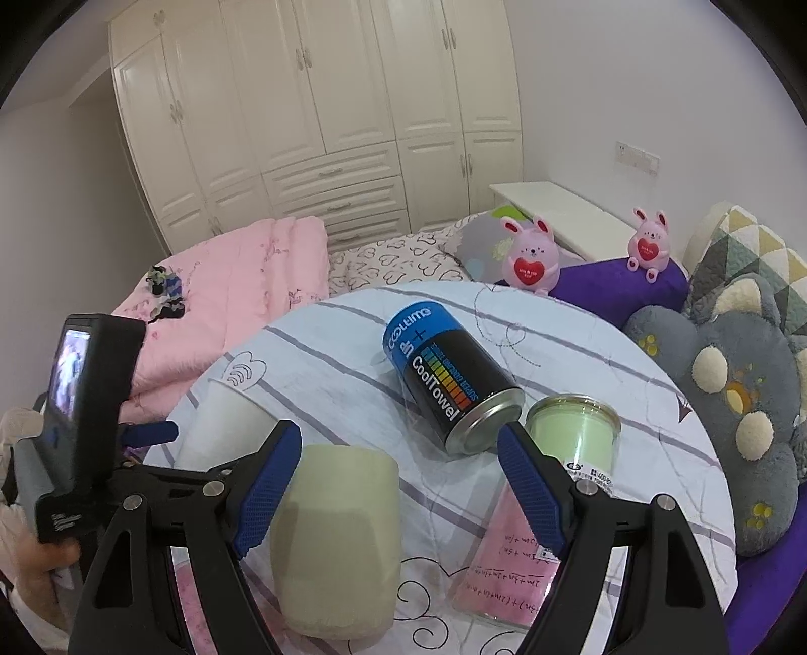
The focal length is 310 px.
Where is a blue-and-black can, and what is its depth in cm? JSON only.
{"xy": [463, 392], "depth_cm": 18.4}
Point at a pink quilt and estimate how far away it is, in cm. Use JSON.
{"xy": [242, 278], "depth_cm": 87.9}
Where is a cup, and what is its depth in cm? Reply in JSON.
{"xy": [334, 533], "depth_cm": 12.7}
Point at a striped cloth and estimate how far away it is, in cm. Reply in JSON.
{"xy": [329, 378], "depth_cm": 28.5}
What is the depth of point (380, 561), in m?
0.126
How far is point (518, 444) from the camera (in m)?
0.097
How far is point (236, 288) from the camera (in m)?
0.836
